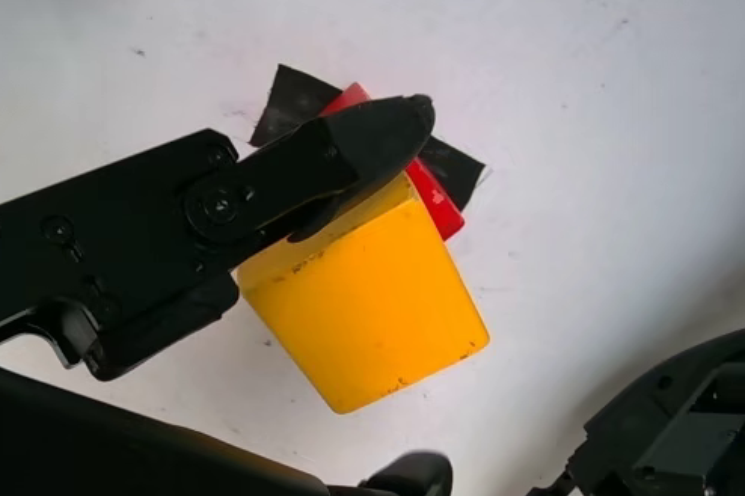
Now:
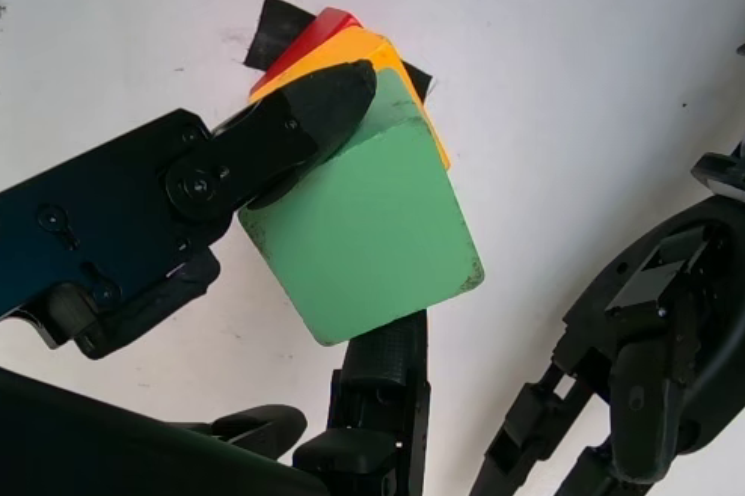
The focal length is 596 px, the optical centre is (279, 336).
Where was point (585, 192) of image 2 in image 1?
[635, 291]
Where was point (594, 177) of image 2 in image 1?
[648, 276]
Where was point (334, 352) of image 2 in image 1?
[334, 438]
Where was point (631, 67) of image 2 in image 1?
[707, 161]
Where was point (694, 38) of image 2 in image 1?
out of view
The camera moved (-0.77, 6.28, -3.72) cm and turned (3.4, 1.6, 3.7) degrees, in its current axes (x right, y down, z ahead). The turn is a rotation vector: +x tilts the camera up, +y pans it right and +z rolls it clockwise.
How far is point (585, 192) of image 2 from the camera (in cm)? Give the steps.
In image 1: (635, 291)
Lens distortion: small
Without the rotation = (635, 291) rotated by (-3.4, -1.6, -3.7) degrees = (609, 305)
Shift in y = 305 − 192 = 113 px
Pixels from centre = 305 − 336 = -31 px
Depth = (focal length × move down − pixels from centre × move ahead) / shift = (596 × 6.28 − (-31) × (-3.72)) / 113 = (3742.88 − 115.32) / 113 = 3627.56 / 113 = 32.1 cm
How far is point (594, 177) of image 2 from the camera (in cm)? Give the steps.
In image 1: (648, 276)
Lens distortion: small
Without the rotation = (648, 276) rotated by (-3.4, -1.6, -3.7) degrees = (620, 290)
Shift in y = 290 − 177 = 113 px
Pixels from centre = 290 − 336 = -46 px
Depth = (focal length × move down − pixels from centre × move ahead) / shift = (596 × 6.28 − (-46) × (-3.72)) / 113 = (3742.88 − 171.12) / 113 = 3571.76 / 113 = 31.6 cm
